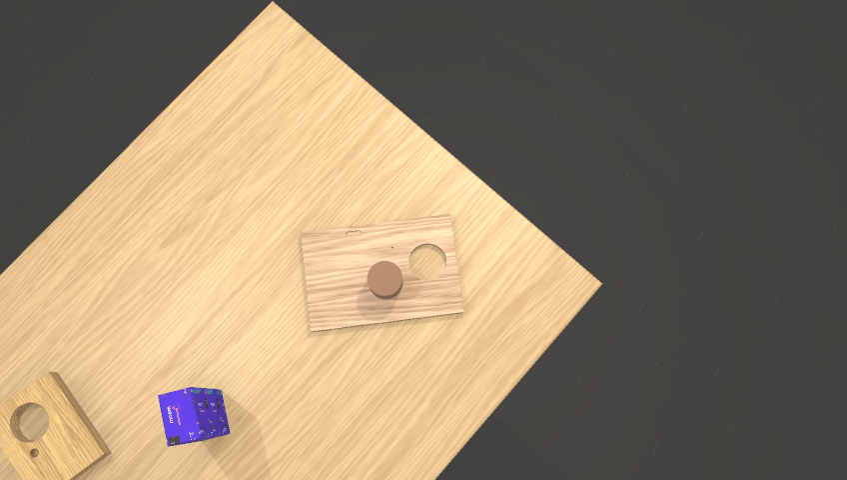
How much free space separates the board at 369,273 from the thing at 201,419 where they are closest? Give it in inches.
5.3 inches
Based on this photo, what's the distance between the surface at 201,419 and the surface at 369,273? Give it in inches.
10.5 inches
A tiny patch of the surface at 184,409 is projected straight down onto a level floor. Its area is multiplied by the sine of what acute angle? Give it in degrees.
90°
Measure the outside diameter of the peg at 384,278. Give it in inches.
1.7 inches
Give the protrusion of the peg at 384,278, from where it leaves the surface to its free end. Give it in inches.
1.6 inches
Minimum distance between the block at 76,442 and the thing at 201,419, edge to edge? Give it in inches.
4.4 inches
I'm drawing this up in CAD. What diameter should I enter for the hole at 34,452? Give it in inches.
0.4 inches
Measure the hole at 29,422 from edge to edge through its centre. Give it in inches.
1.9 inches
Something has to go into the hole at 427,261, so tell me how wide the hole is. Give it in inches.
1.9 inches
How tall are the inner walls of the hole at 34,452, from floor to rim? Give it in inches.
0.5 inches
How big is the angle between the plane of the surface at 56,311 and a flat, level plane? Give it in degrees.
0°
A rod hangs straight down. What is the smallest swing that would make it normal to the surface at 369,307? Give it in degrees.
0°
